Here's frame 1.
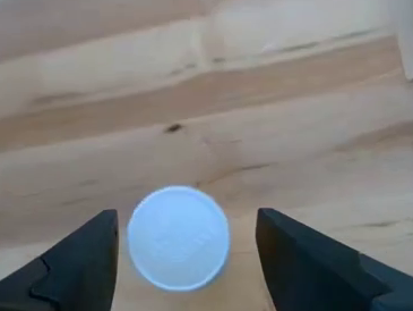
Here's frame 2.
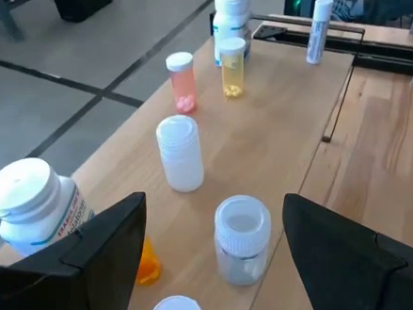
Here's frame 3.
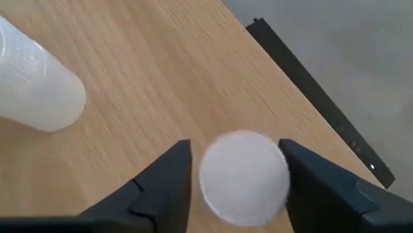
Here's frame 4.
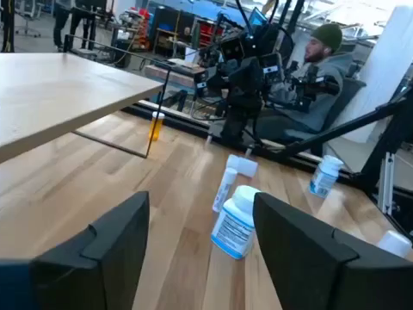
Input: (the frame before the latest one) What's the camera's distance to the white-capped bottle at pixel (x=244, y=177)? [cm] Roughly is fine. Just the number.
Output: 9
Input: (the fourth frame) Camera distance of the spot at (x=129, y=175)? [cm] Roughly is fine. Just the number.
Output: 46
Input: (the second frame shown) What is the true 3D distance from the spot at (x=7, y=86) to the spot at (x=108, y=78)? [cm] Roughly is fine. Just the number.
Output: 85
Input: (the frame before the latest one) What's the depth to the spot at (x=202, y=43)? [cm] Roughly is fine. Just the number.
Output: 16
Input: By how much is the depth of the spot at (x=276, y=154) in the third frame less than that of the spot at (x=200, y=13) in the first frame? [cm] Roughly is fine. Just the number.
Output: 8
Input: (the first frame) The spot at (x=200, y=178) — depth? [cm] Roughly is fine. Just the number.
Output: 16
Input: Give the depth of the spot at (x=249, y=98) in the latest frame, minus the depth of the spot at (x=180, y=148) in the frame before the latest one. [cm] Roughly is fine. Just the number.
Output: 58
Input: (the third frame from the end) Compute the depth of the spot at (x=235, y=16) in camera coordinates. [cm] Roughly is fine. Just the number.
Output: 35
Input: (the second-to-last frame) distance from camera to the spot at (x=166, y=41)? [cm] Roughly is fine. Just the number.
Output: 16
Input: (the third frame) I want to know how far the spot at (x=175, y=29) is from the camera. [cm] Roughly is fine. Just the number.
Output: 16
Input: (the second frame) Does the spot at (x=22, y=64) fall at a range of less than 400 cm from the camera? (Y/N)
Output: Y
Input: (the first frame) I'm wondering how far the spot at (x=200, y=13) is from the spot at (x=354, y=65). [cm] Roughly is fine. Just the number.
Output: 7
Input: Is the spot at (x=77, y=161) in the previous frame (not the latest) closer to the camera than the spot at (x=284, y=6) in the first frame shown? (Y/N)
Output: Y
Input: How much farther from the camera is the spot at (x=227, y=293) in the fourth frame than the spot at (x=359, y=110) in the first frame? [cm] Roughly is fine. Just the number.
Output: 14
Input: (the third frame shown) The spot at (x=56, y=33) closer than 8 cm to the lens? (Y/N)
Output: N
